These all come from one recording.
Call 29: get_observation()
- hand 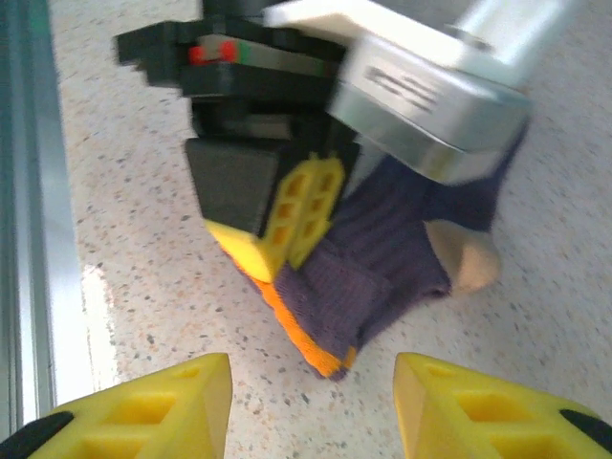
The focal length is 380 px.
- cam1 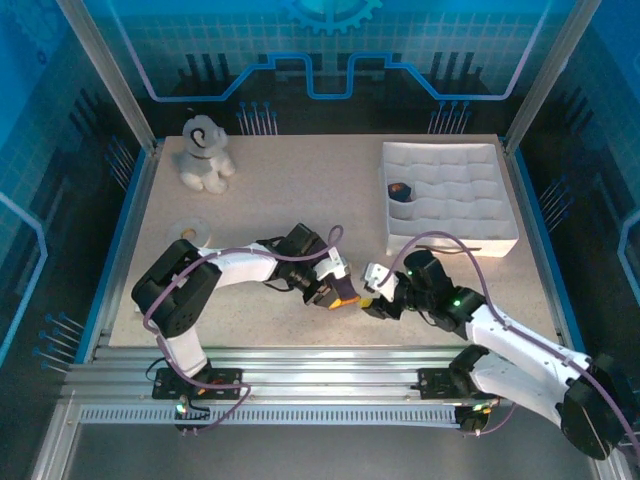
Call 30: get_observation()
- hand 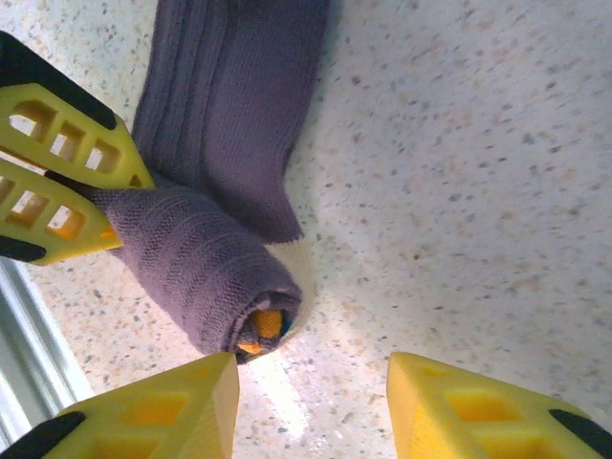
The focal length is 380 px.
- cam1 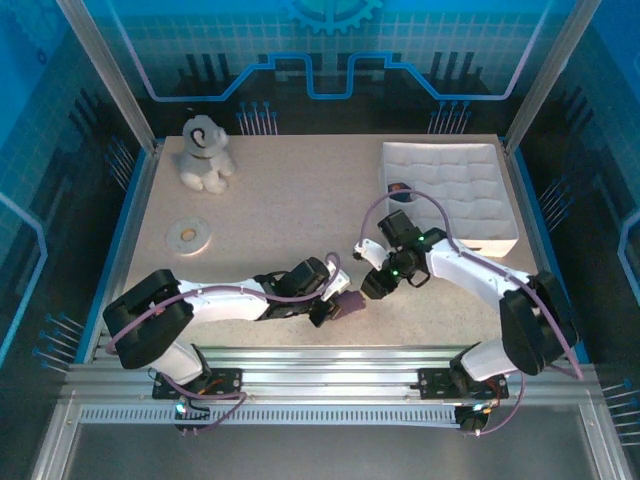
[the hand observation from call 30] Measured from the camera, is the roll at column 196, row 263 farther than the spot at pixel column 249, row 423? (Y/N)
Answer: N.
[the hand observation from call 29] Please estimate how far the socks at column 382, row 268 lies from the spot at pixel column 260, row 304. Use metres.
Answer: 0.070 meters or so.
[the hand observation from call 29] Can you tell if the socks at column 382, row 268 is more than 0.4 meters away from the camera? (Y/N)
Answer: N.
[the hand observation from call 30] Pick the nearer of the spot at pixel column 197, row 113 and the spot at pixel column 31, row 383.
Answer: The spot at pixel column 197, row 113 is the nearer one.
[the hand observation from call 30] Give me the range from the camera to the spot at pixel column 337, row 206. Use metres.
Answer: 0.157 meters from the camera.
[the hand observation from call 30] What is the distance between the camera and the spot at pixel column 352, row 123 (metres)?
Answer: It's about 0.156 meters away.
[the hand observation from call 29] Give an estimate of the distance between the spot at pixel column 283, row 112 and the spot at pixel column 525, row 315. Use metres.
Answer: ~0.182 meters
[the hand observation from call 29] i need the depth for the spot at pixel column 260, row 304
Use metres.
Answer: Roughly 0.207 meters from the viewpoint.
